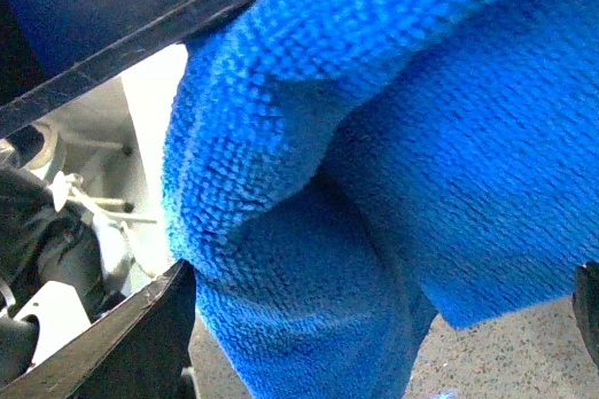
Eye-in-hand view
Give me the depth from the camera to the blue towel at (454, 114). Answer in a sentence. The blue towel at (454, 114) sits about 96 millimeters away.
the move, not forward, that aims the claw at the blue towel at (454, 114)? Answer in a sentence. Shift it 16 millimeters to the right and 32 millimeters up.
